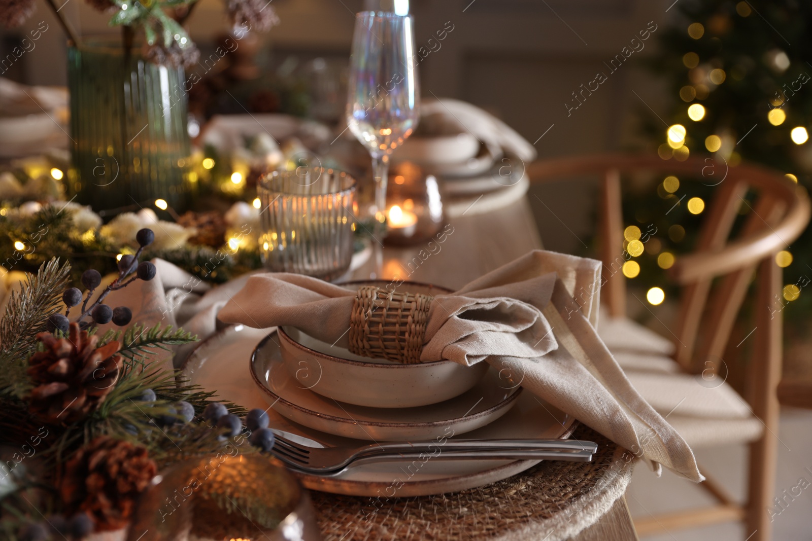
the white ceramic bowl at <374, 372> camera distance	66.0 centimetres
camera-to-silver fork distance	63.5 centimetres
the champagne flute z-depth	97.1 centimetres
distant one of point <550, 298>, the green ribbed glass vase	the green ribbed glass vase
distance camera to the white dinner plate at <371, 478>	62.9 centimetres
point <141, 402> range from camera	58.8 centimetres
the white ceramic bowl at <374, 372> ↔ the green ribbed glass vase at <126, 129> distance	43.8 centimetres
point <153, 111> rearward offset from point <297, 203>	14.1 centimetres
